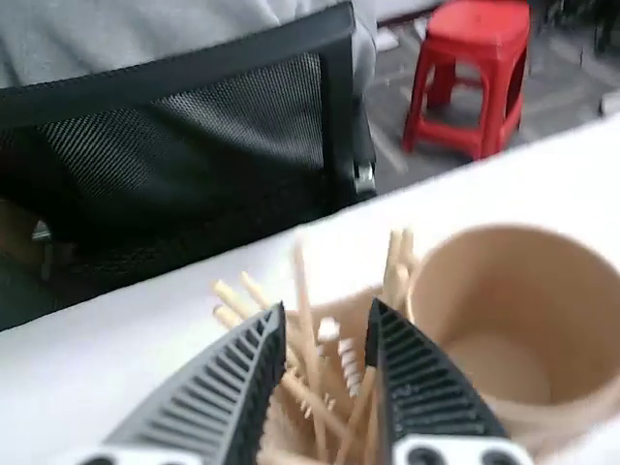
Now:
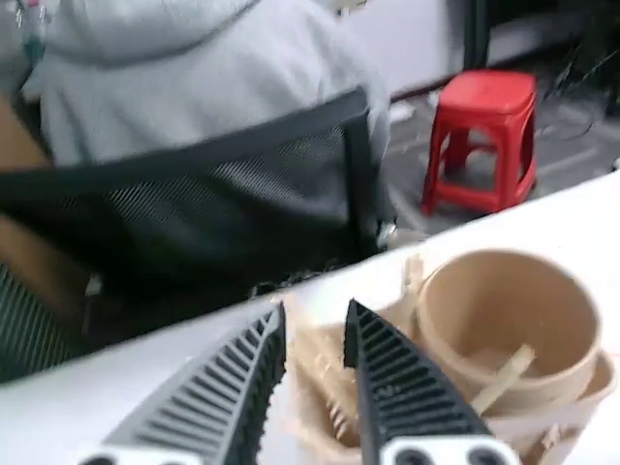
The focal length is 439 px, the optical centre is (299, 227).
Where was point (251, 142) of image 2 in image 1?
[210, 68]
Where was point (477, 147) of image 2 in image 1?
[463, 82]
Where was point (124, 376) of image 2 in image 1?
[64, 341]
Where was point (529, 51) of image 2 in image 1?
out of view
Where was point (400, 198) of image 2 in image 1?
[379, 134]
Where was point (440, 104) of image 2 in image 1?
[428, 32]
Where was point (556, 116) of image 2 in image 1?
[547, 52]
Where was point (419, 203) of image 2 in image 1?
[399, 141]
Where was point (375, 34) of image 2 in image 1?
out of view
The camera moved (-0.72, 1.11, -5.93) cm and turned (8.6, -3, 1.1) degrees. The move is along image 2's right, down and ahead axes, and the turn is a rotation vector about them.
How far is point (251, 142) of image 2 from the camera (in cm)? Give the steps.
Same point in image 1: (210, 68)
Lens distortion: small
Corrected for the turn = (210, 68) rotated by (-8.6, 3, -1.1) degrees = (235, 142)
Disparity in x = 235 - 251 = -16 px
Pixels from centre = 235 - 299 = -64 px
Depth = (focal length * move right - pixels from centre * move ahead) / disparity = (439 * (-0.72) - (-64) * (-5.93)) / (-16) = (-316.08 - 379.52) / (-16) = -695.6 / (-16) = 43.5 cm
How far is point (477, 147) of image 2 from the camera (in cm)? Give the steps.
Same point in image 1: (463, 82)
Lens distortion: small
Corrected for the turn = (463, 82) rotated by (-8.6, 3, -1.1) degrees = (481, 147)
Disparity in x = 481 - 477 = 4 px, too small to triangulate
Depth by eye: about 167.7 cm
